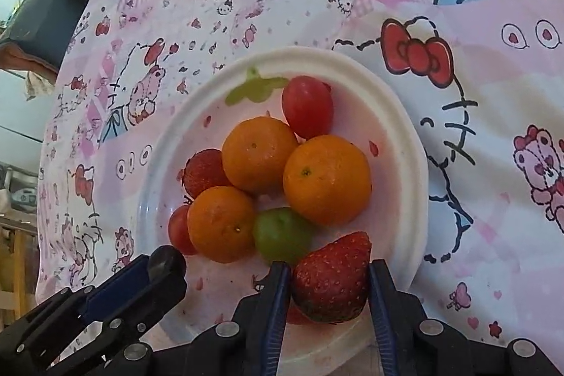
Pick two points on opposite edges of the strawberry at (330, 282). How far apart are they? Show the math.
True span: about 3.3 cm
Endpoints: (327, 323), (333, 242)
Apparent span = sqrt((333 - 327)^2 + (323 - 242)^2) = 81 px
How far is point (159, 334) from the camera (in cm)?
18.8
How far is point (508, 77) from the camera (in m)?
0.126
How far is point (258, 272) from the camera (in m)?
0.181
